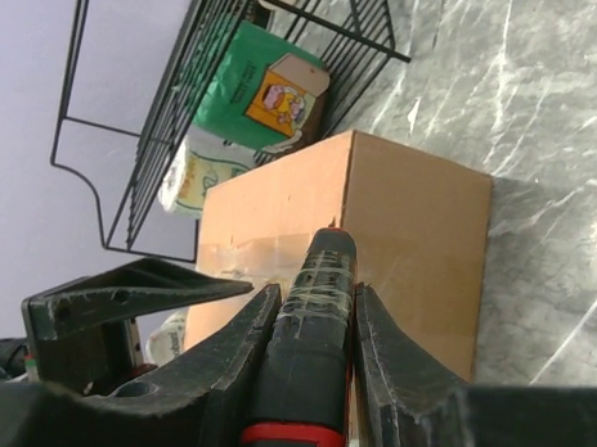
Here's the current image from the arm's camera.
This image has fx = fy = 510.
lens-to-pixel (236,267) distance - 15.4 inches
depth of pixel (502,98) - 12.2 inches
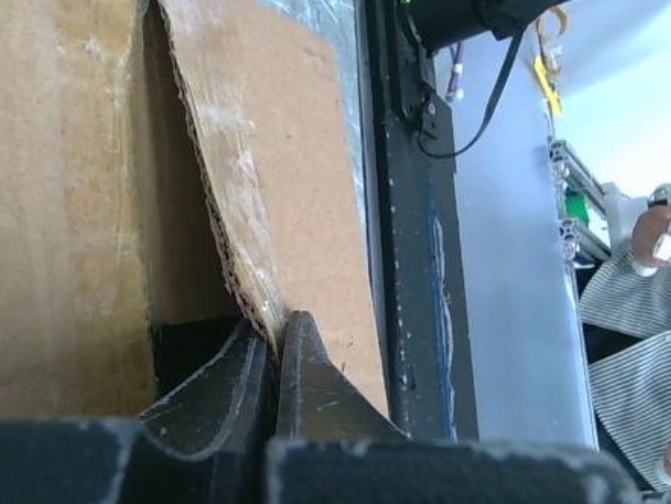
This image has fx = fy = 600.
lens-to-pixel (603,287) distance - 40.4 inches
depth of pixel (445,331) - 18.6 inches
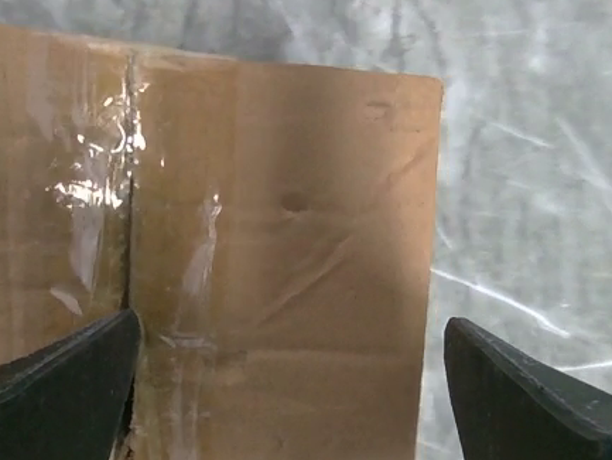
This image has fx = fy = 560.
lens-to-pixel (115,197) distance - 5.4 inches
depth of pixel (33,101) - 5.2 inches
